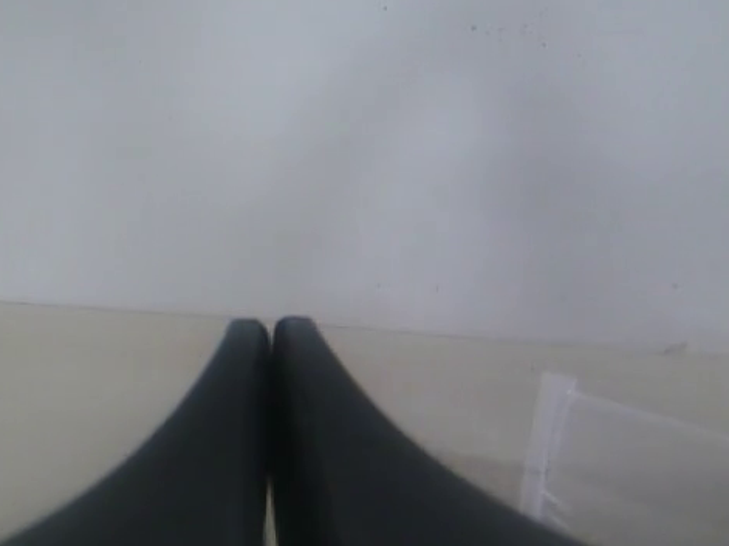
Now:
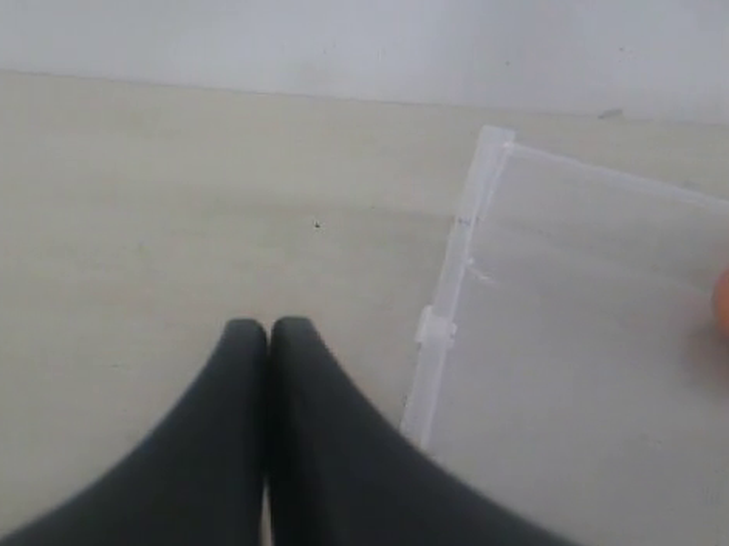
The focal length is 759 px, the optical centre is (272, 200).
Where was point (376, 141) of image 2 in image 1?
[435, 378]
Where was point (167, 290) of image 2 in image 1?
hidden
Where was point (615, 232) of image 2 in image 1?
[690, 483]
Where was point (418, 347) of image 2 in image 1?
out of view
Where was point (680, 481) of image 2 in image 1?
out of view
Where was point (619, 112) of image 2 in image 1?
[678, 346]
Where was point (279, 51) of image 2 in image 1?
[336, 290]
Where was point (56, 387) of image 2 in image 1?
out of view
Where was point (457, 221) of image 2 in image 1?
[525, 469]
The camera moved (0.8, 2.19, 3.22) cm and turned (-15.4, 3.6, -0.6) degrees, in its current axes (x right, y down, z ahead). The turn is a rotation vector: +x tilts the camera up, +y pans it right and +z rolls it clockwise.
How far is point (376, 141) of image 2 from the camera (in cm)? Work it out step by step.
Same point in image 1: (435, 378)
Lens distortion: small
Corrected for the turn = (435, 378) rotated by (15.4, -3.6, 0.6) degrees = (381, 171)
Parallax in y = 171 - 141 = 30 px
Pixels from centre = 171 - 200 = -29 px
Depth = (focal length * move down - pixels from centre * move ahead) / parallax = (759 * 2.19 - (-29) * 3.22) / 30 = (1662.21 - (-93.38)) / 30 = 1755.59 / 30 = 58.5 cm
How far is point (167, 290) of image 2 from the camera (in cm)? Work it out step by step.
Same point in image 1: hidden, so can't triangulate
Depth ≈ 41.7 cm
